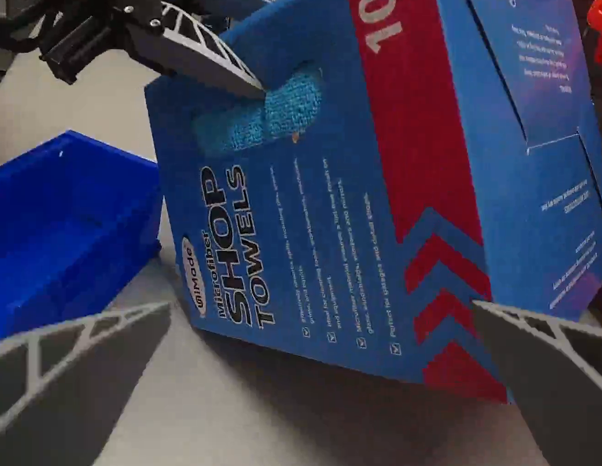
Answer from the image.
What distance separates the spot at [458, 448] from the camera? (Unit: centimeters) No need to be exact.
31 centimeters
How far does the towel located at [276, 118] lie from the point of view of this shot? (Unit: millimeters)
211 millimeters
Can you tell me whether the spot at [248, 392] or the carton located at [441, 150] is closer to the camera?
the carton located at [441, 150]
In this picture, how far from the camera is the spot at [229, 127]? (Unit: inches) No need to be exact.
9 inches
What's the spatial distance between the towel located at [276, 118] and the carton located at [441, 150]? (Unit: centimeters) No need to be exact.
9 centimeters
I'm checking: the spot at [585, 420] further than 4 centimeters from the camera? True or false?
true
